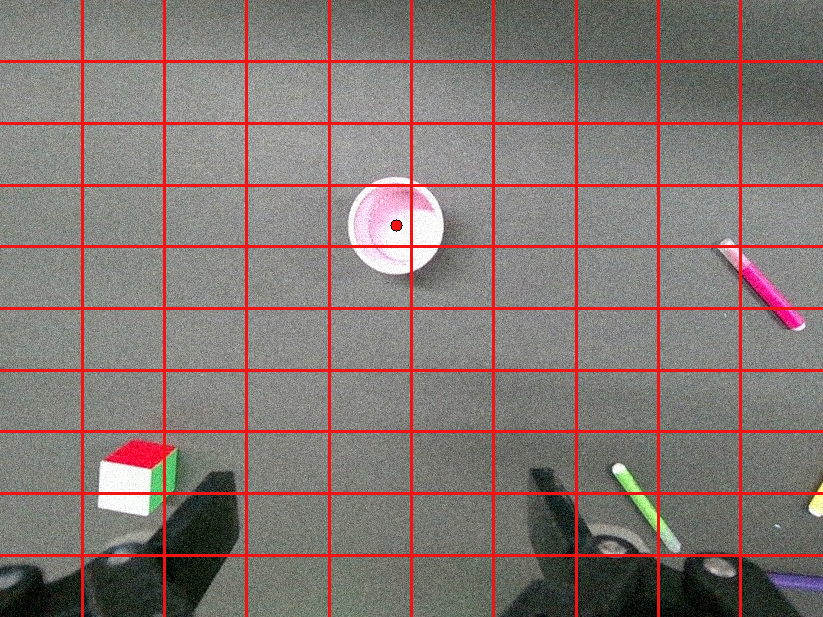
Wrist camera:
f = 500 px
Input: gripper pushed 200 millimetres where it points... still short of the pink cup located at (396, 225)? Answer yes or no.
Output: Yes.
